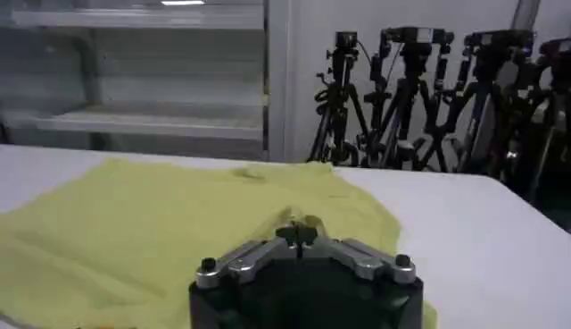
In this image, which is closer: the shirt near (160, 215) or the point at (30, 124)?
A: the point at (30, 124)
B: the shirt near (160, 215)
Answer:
B
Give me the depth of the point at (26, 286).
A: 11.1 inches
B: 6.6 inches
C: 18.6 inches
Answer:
A
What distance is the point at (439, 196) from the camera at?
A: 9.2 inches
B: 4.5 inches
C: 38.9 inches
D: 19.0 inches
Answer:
D
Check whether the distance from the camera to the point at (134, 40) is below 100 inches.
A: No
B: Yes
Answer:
B
